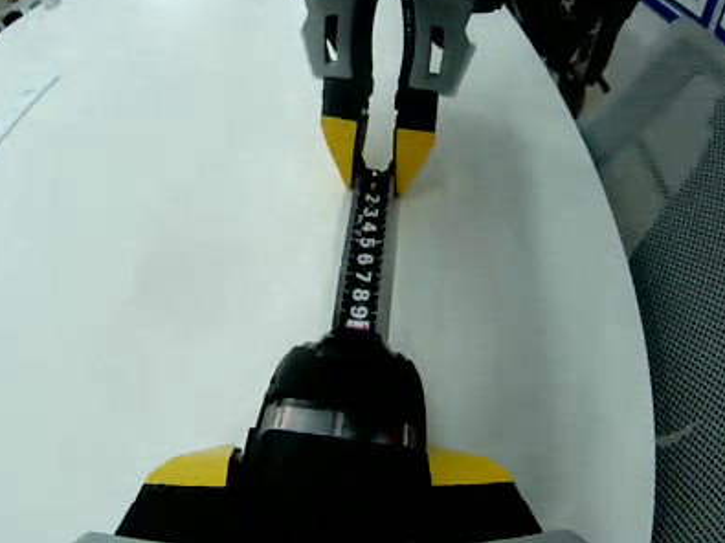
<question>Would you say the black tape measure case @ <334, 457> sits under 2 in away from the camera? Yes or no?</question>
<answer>No</answer>
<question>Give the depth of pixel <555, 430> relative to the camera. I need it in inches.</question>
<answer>6.5 in</answer>
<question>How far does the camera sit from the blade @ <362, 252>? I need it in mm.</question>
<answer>203 mm</answer>
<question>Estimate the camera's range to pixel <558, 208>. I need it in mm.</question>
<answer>243 mm</answer>
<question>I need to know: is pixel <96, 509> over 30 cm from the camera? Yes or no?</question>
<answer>No</answer>
